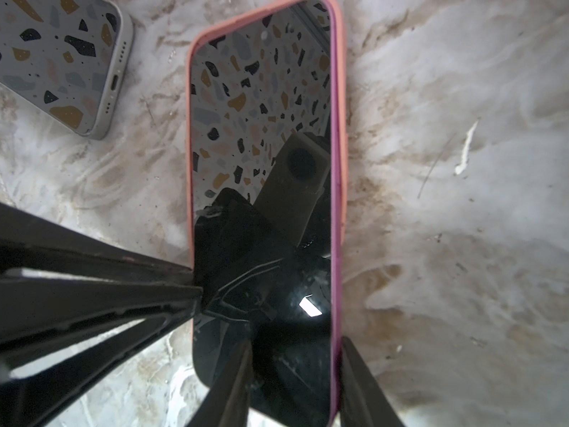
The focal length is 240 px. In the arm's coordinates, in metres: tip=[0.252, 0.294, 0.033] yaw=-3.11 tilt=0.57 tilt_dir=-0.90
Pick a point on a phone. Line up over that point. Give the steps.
Phone: at (52, 48)
Going straight down, the gripper lands at: (292, 350)
Error right in the image: about -0.151 m
Error up in the image: about 0.141 m
Image right, in the arm's axes = (cos(yaw), sin(yaw)) = (cos(-3.11), sin(-3.11)) = (-1.000, -0.032)
Image up, in the arm's axes = (-sin(yaw), cos(yaw)) = (0.032, -1.000)
Move = error right * image right + error up * image up = -0.151 * (-1.000, -0.032) + 0.141 * (0.032, -1.000) = (0.156, -0.136) m
Target = tip + move = (0.252, 0.294) + (0.156, -0.136) = (0.408, 0.158) m
Length of the move = sqrt(0.156^2 + (-0.136)^2) = 0.207 m
Lined up to begin with (within 0.02 m)? 0.207 >= 0.02, so no
